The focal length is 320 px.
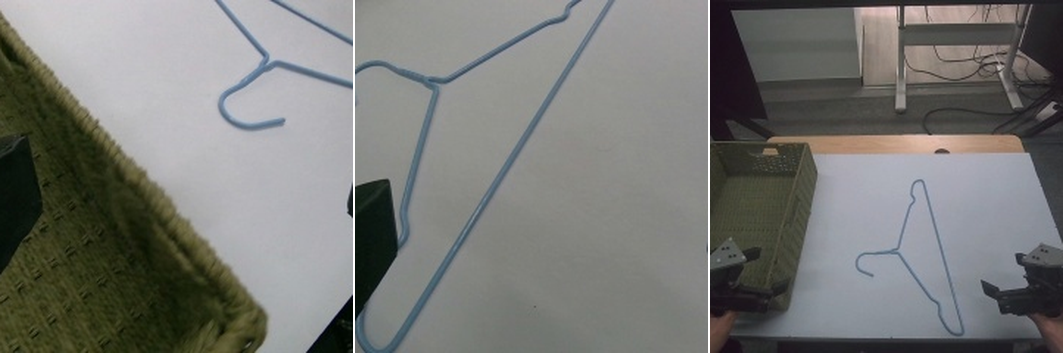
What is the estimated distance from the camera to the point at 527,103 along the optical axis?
0.896 feet

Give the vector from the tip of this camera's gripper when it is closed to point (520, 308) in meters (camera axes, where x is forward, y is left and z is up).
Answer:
(0.072, 0.011, -0.068)

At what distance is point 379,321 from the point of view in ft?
0.607

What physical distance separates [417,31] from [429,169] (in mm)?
190

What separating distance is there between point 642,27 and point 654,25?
0.038ft

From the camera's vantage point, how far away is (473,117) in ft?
0.883

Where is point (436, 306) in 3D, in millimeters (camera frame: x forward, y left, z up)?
(188, 57, -78)

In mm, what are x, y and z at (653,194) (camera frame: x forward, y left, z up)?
(219, -82, -12)

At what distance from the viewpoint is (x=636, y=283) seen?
18.8cm

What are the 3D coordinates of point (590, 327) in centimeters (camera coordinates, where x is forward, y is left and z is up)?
(17.7, -3.3, -8.3)

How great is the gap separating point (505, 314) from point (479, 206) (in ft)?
0.239

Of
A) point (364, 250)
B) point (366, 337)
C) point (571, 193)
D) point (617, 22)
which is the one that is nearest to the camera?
point (364, 250)

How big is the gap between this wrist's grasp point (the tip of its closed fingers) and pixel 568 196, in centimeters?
11.2

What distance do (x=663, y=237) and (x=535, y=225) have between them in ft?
0.265

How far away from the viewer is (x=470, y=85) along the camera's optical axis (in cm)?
29.0

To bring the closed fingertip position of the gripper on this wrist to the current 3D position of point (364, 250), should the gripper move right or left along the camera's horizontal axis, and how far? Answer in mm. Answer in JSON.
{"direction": "left", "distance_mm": 45}

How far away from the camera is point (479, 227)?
21.4cm

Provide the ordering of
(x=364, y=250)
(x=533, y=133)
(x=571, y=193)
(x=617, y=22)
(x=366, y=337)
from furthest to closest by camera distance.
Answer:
(x=617, y=22) > (x=533, y=133) > (x=571, y=193) > (x=366, y=337) > (x=364, y=250)

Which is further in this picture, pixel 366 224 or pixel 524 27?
pixel 524 27

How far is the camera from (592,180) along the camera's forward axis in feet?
0.748

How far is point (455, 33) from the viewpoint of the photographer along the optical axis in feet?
1.103

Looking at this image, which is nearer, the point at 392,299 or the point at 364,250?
the point at 364,250

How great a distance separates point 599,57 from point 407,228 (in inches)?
8.81

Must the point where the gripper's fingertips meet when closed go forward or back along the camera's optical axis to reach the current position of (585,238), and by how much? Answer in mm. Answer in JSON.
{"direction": "forward", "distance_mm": 92}

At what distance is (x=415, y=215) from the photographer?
222 mm

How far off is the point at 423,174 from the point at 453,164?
0.024 meters
